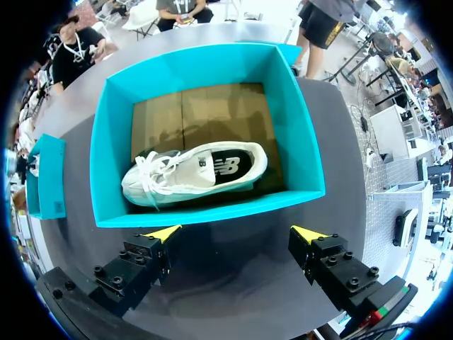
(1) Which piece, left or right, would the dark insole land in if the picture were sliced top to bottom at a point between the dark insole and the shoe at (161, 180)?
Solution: right
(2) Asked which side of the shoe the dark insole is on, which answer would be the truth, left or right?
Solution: right
